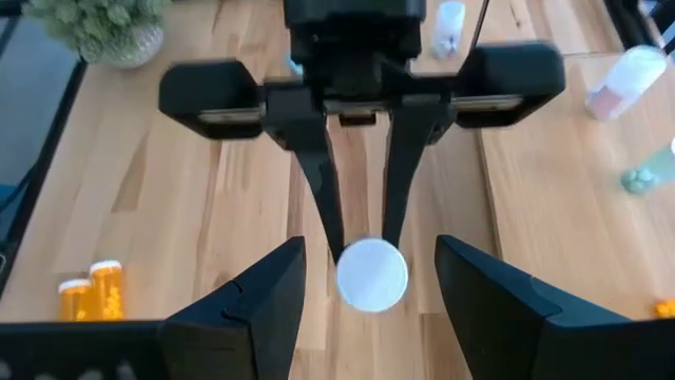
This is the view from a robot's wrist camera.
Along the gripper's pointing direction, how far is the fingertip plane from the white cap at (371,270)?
About 0.3 inches.

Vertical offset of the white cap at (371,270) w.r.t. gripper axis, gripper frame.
The white cap at (371,270) is 0.5 inches down.

